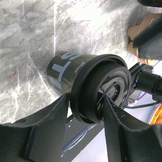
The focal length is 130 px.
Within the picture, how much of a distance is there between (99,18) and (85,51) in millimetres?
67

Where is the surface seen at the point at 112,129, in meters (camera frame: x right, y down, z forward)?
(0.019, 0.030, 0.079)

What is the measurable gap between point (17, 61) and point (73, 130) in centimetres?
19.0

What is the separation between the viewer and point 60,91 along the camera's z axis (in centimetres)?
16.8

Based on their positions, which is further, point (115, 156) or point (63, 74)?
point (63, 74)

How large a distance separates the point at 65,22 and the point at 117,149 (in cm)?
18.5

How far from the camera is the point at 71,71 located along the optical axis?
0.15 m

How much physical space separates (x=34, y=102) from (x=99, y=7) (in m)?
0.20

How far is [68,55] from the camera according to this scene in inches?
7.03

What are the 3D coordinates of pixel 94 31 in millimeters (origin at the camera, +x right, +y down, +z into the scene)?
(25, -90, 242)

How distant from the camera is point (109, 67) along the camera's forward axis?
132mm

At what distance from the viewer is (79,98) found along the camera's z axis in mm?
132

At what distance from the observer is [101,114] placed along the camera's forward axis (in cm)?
13.9

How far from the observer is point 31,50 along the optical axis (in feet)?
0.59

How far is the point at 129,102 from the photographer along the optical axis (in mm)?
458

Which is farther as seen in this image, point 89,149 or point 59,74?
point 89,149

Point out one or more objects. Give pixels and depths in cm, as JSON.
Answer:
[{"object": "cup", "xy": [85, 77], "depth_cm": 12.7}]
